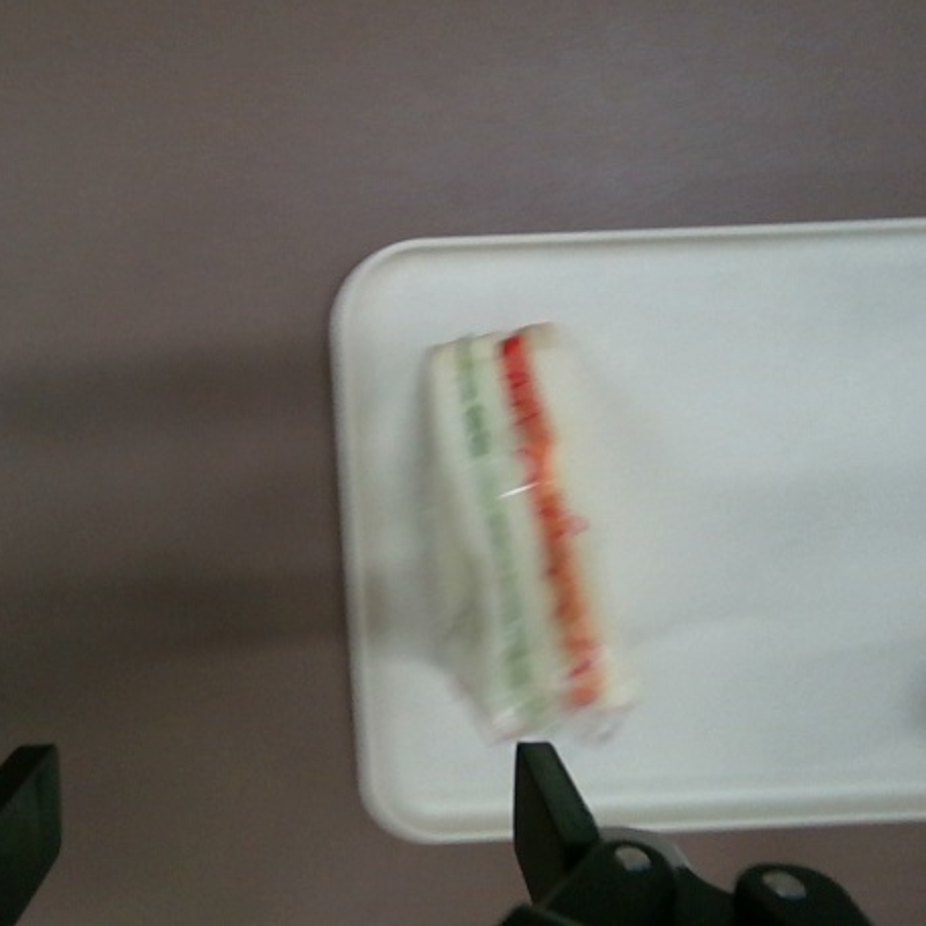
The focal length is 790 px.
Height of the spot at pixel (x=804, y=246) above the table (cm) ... 0.0
